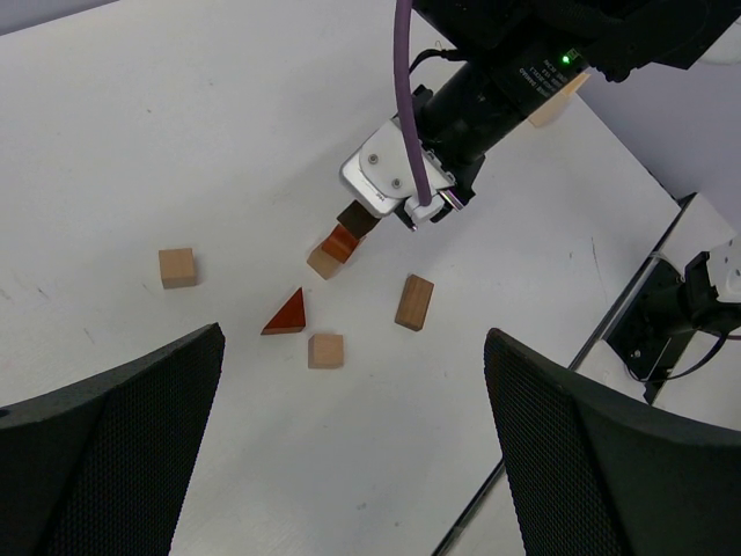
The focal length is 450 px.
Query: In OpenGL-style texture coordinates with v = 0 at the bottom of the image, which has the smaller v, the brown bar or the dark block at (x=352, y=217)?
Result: The brown bar
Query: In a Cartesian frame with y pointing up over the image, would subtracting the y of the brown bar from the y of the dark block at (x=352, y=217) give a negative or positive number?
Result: Positive
